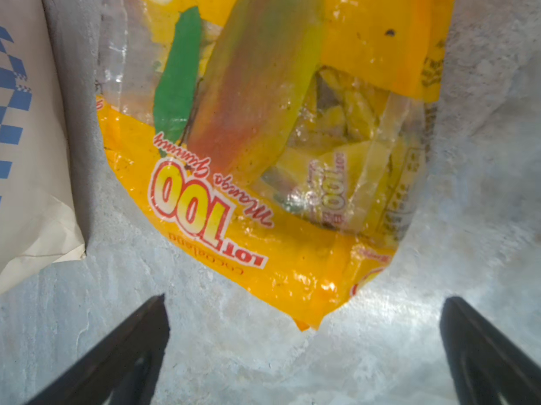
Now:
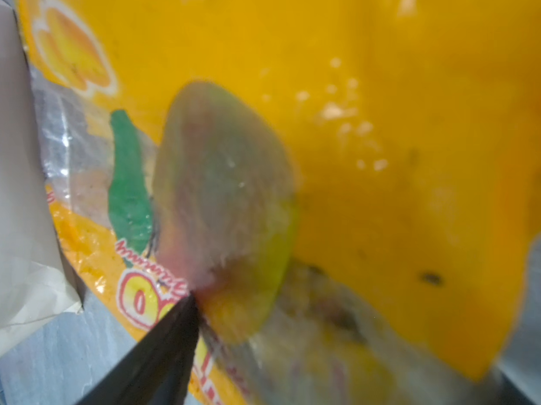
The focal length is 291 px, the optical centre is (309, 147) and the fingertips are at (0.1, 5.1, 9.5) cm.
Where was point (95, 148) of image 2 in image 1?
[152, 54]
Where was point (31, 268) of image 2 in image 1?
[49, 202]
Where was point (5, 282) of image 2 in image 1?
[27, 209]
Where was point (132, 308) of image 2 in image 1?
[160, 197]
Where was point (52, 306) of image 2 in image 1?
[60, 244]
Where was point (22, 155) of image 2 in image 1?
[49, 101]
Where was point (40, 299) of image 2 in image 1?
[52, 234]
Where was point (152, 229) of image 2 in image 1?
[189, 116]
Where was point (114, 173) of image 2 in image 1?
[163, 73]
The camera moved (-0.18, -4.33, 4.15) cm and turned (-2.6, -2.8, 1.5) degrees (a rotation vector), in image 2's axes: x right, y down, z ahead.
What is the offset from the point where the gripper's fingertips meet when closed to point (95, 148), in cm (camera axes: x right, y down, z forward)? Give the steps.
In image 1: (152, 54)
Lens distortion: small, but non-square pixels can throw off triangulation
Depth ≈ 9.8 cm
Right of the camera = (x - centre x) × depth / focal length = (95 - 309) × 9.8 / 291 = -7.2 cm
Down from the camera = (y - centre y) × depth / focal length = (148 - 147) × 9.8 / 291 = 0.0 cm
Offset = (right, down, depth) - fingertips = (-7.2, 0.0, 9.8) - (0.1, 5.1, 9.5) = (-7.3, -5.1, 0.3) cm
Between the fingers? no
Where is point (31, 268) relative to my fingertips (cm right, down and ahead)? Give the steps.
In image 1: (49, 202)
Lens distortion: small
With the camera's turn undone = (49, 202) rotated by (2.6, 2.8, -1.5) degrees = (77, 193)
Shift in y = 193 - 268 = -75 px
Pixels from centre = 193 - 147 = 46 px
Depth = (focal length × move down - pixels from centre × move ahead) / shift = (291 × (-4.33) - 46 × 4.15) / (-75) = (-1260.03 - 190.9) / (-75) = -1450.93 / (-75) = 19.3 cm
Right of the camera ≈ -18.4 cm
Down from the camera ≈ 7.5 cm
Offset = (right, down, depth) - fingertips = (-18.4, 7.5, 19.3) - (0.1, 5.1, 9.5) = (-18.5, 2.4, 9.8) cm
Between the fingers? no
